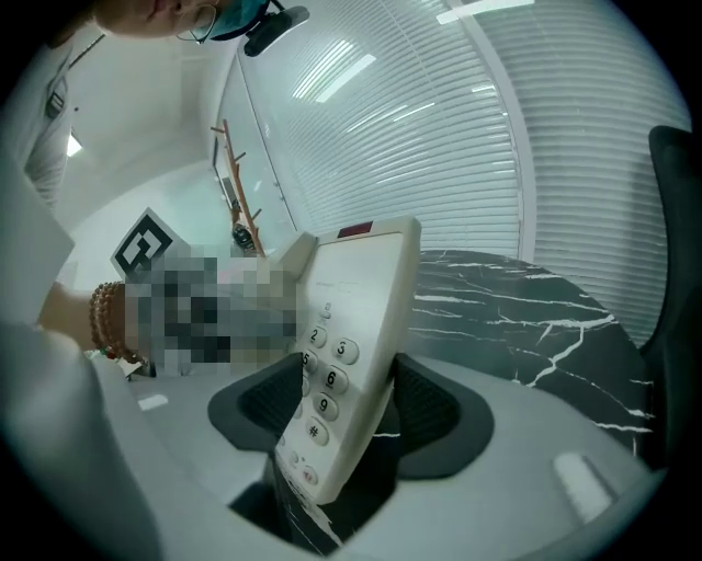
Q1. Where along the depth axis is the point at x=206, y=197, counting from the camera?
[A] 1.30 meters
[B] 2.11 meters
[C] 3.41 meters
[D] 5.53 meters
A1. [B] 2.11 meters

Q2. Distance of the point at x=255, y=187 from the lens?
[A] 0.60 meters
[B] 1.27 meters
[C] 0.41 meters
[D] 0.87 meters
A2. [B] 1.27 meters

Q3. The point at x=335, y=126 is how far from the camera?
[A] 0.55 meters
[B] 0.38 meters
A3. [A] 0.55 meters

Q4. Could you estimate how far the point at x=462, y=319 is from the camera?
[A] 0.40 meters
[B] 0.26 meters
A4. [B] 0.26 meters

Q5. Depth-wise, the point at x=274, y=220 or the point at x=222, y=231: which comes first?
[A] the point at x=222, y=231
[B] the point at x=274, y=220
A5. [B] the point at x=274, y=220

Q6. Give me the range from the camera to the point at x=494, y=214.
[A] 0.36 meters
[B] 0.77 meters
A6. [A] 0.36 meters

